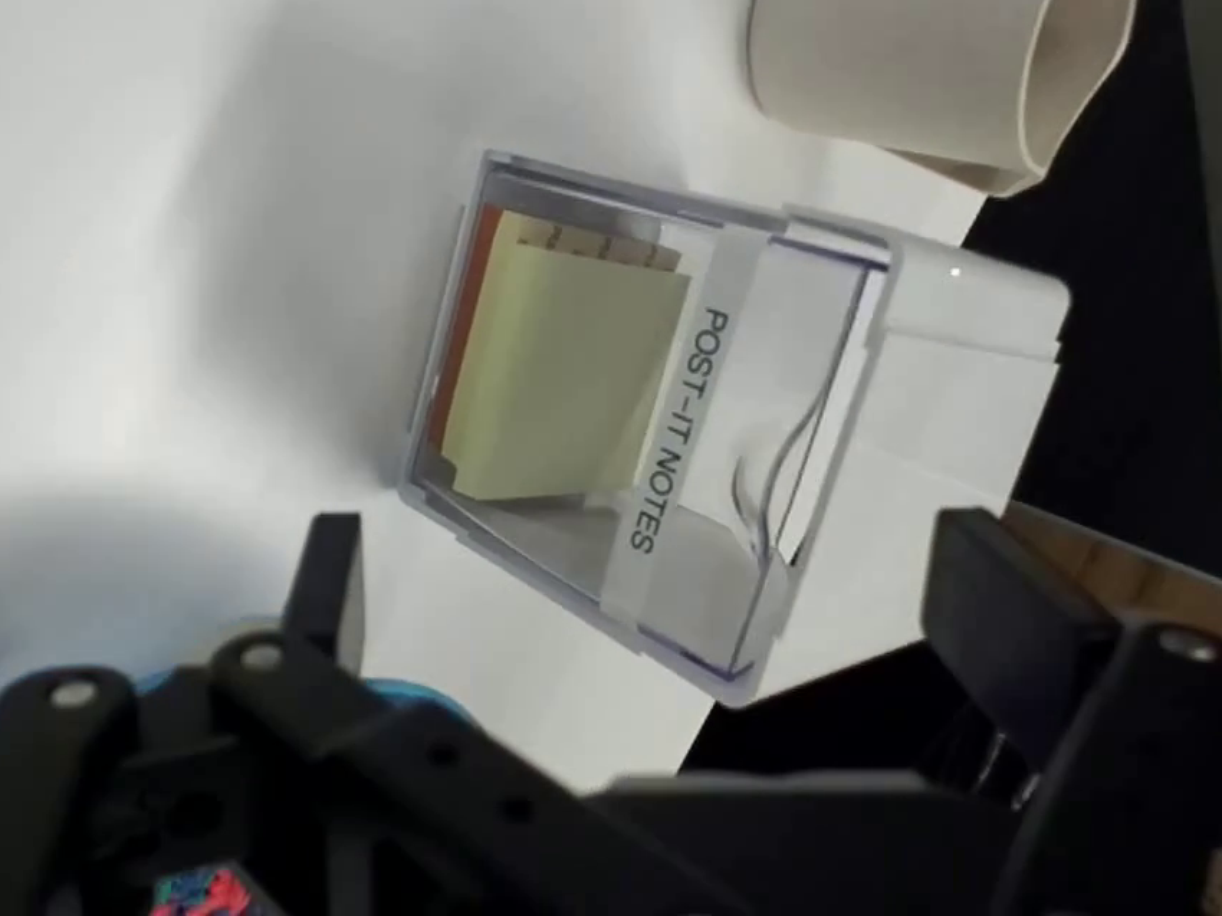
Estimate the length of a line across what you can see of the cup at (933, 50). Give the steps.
Real size ≈ 12.5 cm
Edges: (747, 44), (1118, 56)
Apparent size = √((1118 − 747)² + (56 − 44)²) = 371 px
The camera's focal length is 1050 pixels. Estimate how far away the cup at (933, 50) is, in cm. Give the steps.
Depth = focal length × real size / apparent size = 1050 × 12.5 / 371 = 35.4 cm
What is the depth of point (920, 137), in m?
0.355
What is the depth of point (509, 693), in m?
0.432
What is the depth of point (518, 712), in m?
0.441
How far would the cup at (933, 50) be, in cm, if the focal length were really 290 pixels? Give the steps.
Depth = focal length × real size / apparent size = 290 × 12.5 / 371 = 9.8 cm
